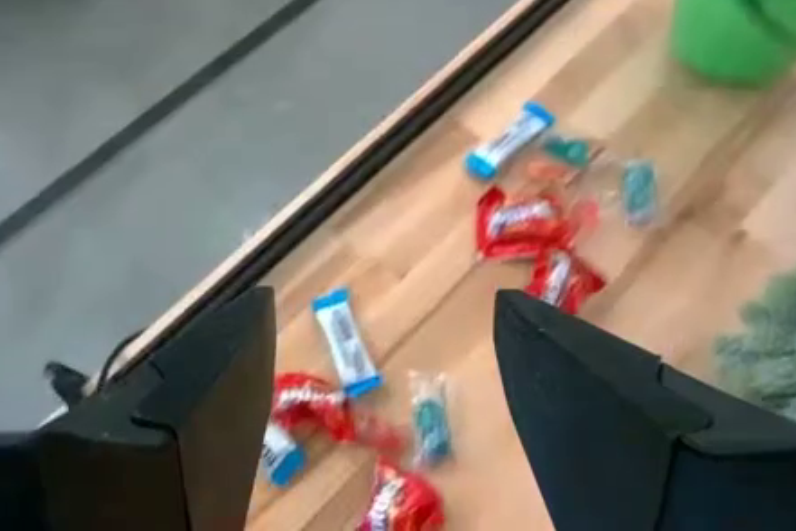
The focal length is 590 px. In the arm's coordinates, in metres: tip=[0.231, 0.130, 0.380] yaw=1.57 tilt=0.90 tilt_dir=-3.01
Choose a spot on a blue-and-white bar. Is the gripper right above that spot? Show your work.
Blue-and-white bar: at (342, 340)
Going straight down, the gripper lands at: (433, 497)
Offset right in the image ≈ -0.067 m
Offset up in the image ≈ 0.123 m
Image right, in the arm's axes = (cos(yaw), sin(yaw)) = (cos(1.57), sin(1.57)) = (0.001, 1.000)
Image up, in the arm's axes = (-sin(yaw), cos(yaw)) = (-1.000, 0.001)
Move = offset right * image right + offset up * image up = -0.067 * (0.001, 1.000) + 0.123 * (-1.000, 0.001) = (-0.123, -0.067) m
New position = tip + move = (0.231, 0.130) + (-0.123, -0.067) = (0.108, 0.063) m
Length of the move = sqrt((-0.123)^2 + (-0.067)^2) = 0.140 m
Lined up (within 0.02 m)? 0.140 >= 0.02, so no
